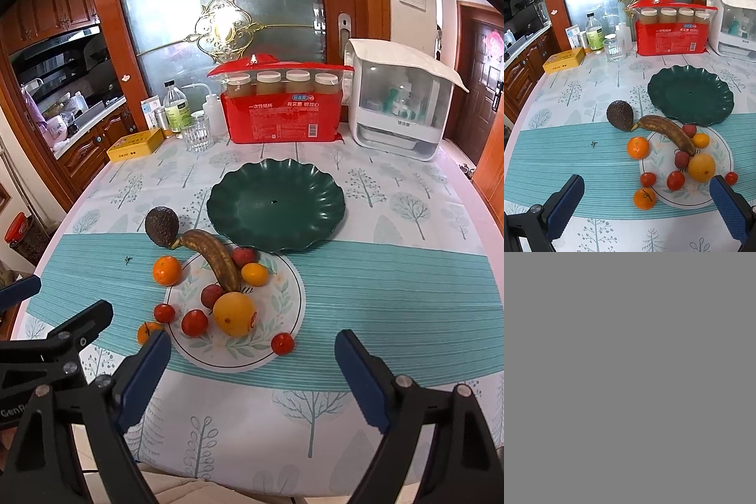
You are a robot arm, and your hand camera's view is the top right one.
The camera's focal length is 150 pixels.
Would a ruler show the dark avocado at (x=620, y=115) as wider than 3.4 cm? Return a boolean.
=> true
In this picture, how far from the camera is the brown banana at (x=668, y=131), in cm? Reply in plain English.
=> Looking through the camera, the brown banana at (x=668, y=131) is about 31.8 cm away.
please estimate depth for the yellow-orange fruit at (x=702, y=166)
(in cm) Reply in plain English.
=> The yellow-orange fruit at (x=702, y=166) lies at roughly 25.3 cm from the camera.
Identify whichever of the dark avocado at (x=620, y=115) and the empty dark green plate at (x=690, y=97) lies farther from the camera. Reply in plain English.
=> In this photo, of the dark avocado at (x=620, y=115) and the empty dark green plate at (x=690, y=97), the more distant one is the empty dark green plate.
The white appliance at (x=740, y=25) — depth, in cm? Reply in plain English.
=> The white appliance at (x=740, y=25) has a depth from the camera of 42.5 cm.
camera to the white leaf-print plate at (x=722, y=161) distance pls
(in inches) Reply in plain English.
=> Measured from the camera, the white leaf-print plate at (x=722, y=161) is 11.9 in away.
